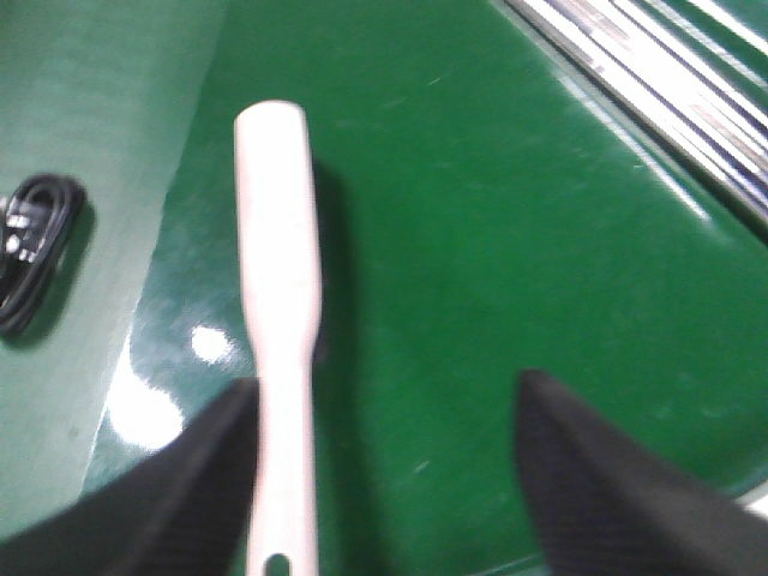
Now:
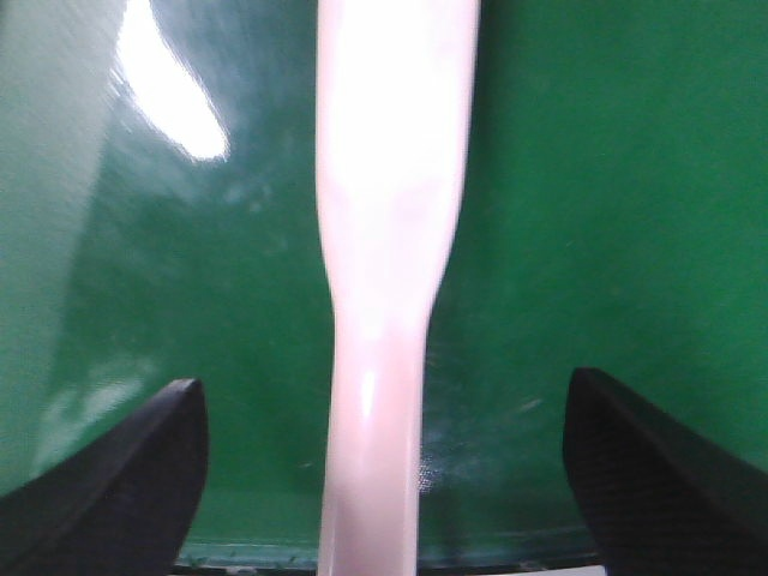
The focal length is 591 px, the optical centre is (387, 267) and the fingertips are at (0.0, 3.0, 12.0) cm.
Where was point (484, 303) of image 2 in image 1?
[372, 395]
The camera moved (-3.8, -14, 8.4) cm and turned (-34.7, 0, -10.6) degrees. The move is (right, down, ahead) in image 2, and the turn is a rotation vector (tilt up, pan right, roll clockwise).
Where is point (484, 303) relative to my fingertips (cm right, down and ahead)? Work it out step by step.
Match in image 1: (372, 395)
Lens distortion: small
With the camera's turn undone = (372, 395) rotated by (34.7, 0, 10.6) degrees = (382, 19)
Shift in y = 19 - 303 = -284 px
Pixels from centre = 19 - 267 = -248 px
Depth = (focal length * move down - pixels from centre * move ahead) / shift = (591 * (-14) - (-248) * 8.4) / (-284) = (-8274 - (-2083.2)) / (-284) = -6190.8 / (-284) = 21.8 cm
Right of the camera = (x - centre x) * depth / focal length = (484 - 387) * 21.8 / 591 = 3.6 cm
Down from the camera = (y - centre y) * depth / focal length = (303 - 267) * 21.8 / 591 = 1.3 cm
From the fingertips = (right, down, depth) - fingertips = (3.6, 1.3, 21.8) - (0.0, 3.0, 12.0) = (3.6, -1.7, 9.8) cm
Between the fingers? no
